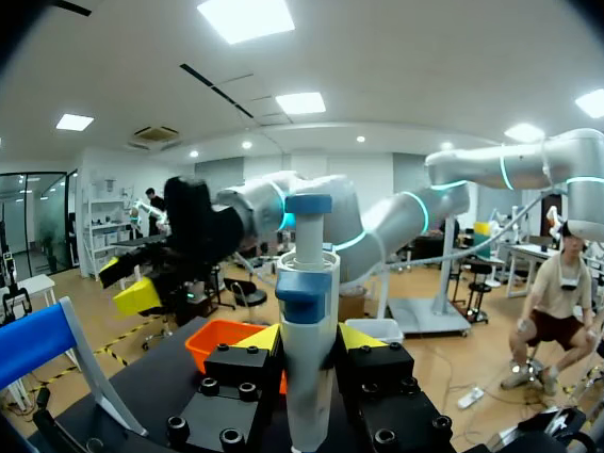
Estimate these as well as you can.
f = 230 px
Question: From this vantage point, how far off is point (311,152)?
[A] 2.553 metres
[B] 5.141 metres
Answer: B

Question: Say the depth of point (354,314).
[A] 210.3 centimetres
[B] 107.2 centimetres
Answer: A

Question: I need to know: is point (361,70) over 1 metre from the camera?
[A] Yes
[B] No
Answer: A

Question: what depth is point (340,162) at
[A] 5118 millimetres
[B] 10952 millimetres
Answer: A

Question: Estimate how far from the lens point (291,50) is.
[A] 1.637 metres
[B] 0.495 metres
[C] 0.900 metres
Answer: A

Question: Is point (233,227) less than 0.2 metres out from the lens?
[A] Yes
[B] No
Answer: B

